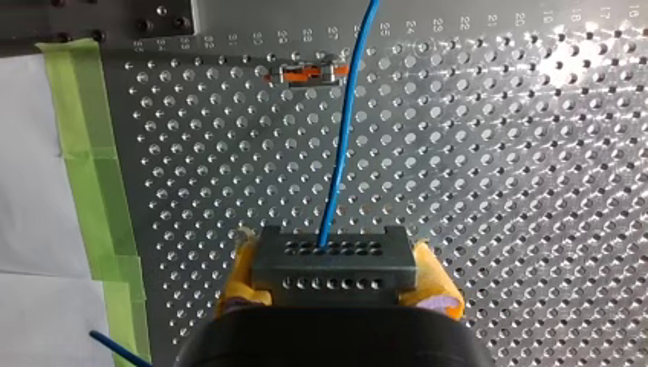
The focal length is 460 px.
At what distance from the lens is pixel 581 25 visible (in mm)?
340

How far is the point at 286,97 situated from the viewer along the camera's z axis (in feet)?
1.236

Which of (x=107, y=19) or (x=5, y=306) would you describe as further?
(x=5, y=306)

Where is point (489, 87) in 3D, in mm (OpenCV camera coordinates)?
(128, -85, 361)

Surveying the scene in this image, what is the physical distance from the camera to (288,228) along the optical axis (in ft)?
1.340

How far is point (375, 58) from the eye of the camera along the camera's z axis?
0.361 metres

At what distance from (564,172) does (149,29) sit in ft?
1.153

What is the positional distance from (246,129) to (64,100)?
159mm

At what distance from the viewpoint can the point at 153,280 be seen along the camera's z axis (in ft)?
1.435

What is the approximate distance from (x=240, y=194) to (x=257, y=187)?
1.7cm

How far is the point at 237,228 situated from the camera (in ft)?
1.357

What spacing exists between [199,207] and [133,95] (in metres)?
0.109

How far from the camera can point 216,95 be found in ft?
1.260

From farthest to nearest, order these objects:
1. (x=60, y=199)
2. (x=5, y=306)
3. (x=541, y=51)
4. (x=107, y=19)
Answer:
(x=5, y=306) → (x=60, y=199) → (x=107, y=19) → (x=541, y=51)

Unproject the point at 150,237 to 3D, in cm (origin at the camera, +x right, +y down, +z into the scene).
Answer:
(-16.2, 3.8, 42.5)

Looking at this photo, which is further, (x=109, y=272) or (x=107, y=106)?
(x=109, y=272)

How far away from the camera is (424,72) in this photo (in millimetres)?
364

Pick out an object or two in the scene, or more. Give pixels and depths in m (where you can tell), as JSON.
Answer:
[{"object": "blue cable", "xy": [344, 146]}, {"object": "grey connector block", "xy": [333, 253]}, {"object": "small orange-and-metal clip", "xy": [306, 74], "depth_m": 0.215}]
